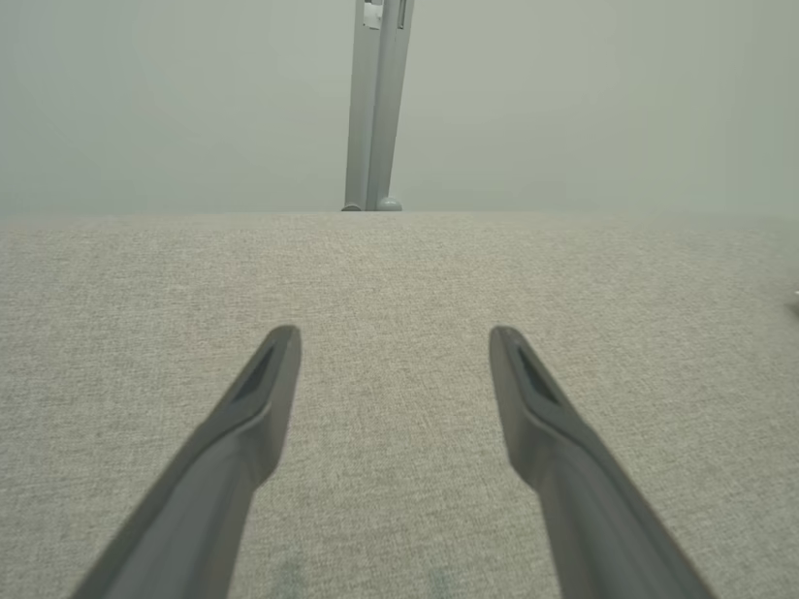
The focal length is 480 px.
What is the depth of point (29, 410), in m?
0.175
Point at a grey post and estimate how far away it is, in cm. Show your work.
Pixel: (375, 99)
Endpoints: (350, 94), (400, 97)
Size in pixels = √((400 - 350)² + (97 - 94)²) = 50 px
True size ≈ 6.6 cm
Depth = focal length · true size / size in pixels = 480 · 6.6 / 50 = 63.4 cm
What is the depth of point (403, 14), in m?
0.553
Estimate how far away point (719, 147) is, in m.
0.780
